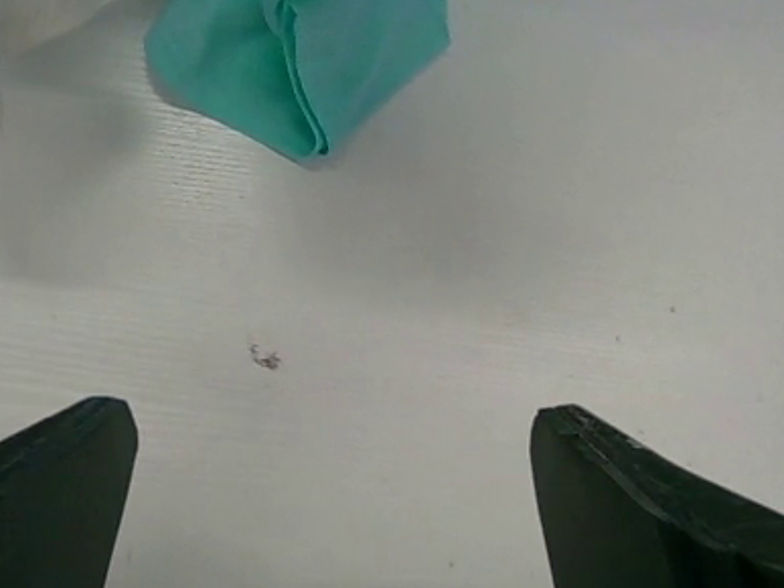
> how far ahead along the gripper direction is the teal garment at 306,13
Approx. 0.243 meters
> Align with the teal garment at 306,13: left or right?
Left
